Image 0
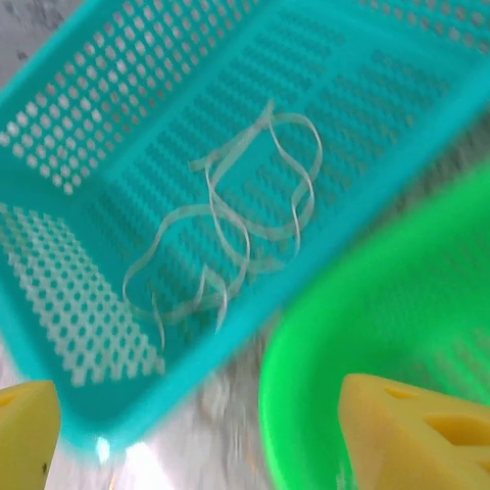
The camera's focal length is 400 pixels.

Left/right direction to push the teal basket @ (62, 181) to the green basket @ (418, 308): right.
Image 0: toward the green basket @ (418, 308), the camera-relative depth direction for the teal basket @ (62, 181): closer
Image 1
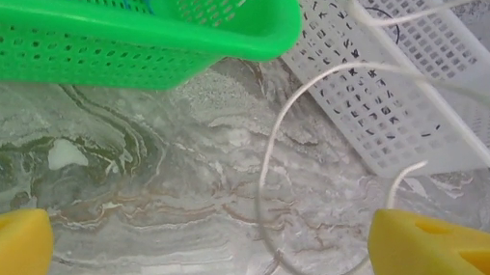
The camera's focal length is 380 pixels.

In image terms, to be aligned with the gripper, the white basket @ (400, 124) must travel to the left.
